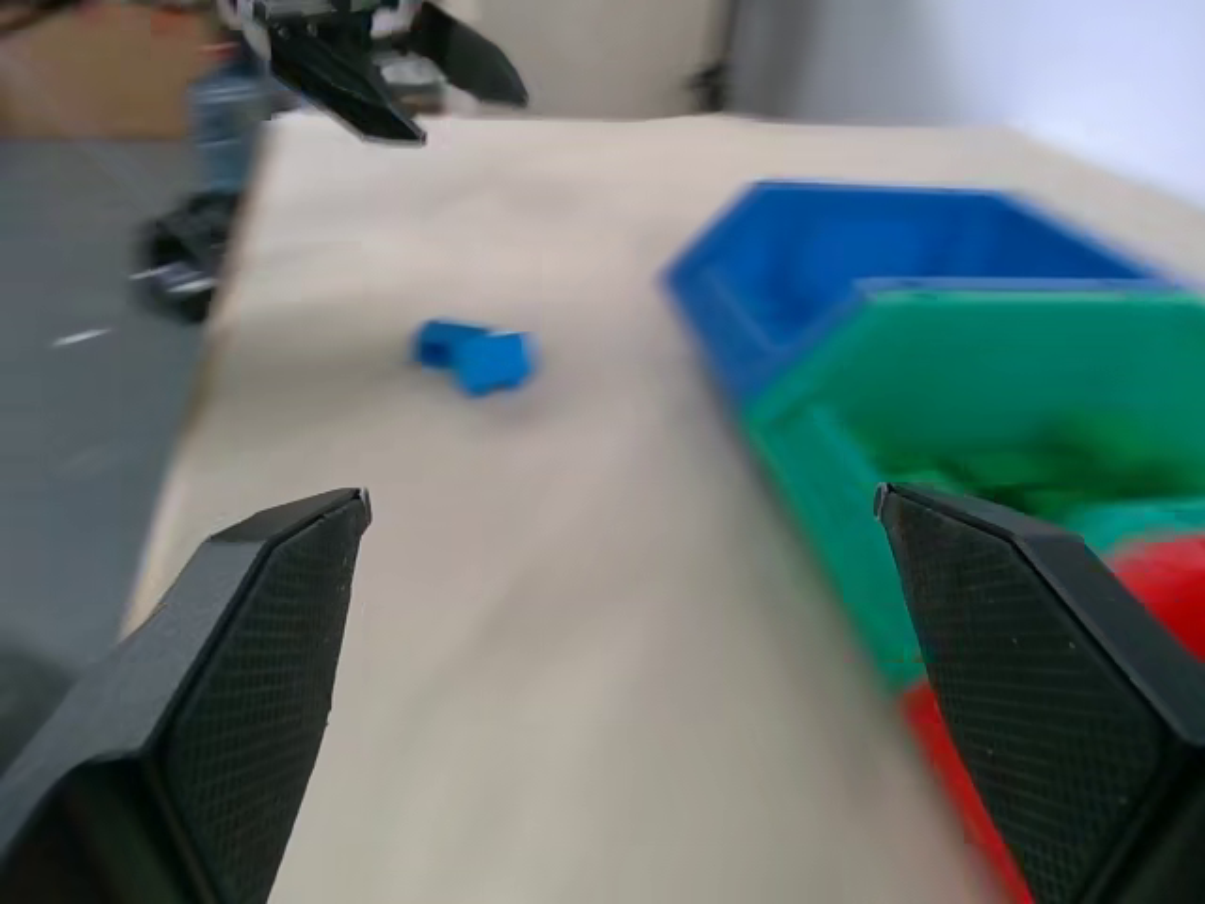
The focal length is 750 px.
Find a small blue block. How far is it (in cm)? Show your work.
Position in the image: (496, 362)
Edges: (454, 370), (532, 355)
Size in pixels = √((532 − 454)² + (370 − 355)²) = 79 px
Physical size ≈ 3.3 cm
Depth = focal length × physical size / size in pixels = 750 × 3.3 / 79 = 31.3 cm
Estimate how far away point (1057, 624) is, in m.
0.067
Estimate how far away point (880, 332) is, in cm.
25.1
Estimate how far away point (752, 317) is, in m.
0.298
